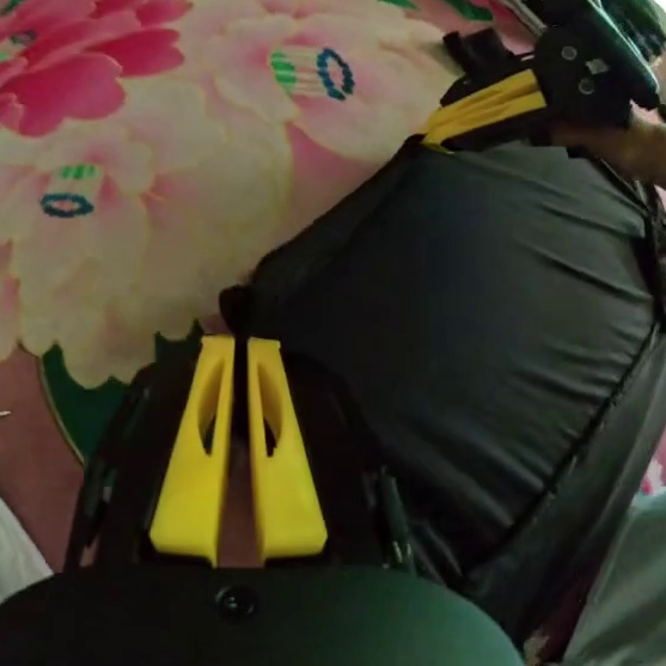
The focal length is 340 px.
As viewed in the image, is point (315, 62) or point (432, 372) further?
point (315, 62)

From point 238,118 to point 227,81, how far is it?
0.060 m

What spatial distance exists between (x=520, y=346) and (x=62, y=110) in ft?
1.649

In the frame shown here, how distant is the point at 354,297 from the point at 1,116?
0.459 meters

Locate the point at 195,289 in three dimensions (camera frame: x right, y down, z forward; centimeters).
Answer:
(-9.9, -3.2, 22.9)

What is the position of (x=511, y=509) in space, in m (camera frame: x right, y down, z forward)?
(0.153, 0.138, 0.239)

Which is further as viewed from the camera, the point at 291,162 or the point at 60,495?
the point at 291,162

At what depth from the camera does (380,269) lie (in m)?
0.255

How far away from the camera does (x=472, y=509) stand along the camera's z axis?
23.1 cm

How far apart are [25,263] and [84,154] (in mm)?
119

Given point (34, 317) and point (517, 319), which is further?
point (517, 319)

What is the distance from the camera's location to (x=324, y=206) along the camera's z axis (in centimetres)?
26.6

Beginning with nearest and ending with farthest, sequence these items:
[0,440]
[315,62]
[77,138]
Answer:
[0,440] → [77,138] → [315,62]

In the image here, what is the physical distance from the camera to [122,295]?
0.709ft

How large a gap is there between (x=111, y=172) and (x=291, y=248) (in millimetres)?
177

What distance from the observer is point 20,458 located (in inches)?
6.75

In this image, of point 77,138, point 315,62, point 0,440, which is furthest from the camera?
point 315,62

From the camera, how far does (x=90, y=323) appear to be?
20.6 centimetres

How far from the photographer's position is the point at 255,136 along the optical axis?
0.881 feet

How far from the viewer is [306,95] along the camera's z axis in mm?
292

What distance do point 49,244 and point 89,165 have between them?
0.085m

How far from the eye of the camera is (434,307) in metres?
0.257

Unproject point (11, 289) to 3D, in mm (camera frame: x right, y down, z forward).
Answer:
(-266, -41, 194)
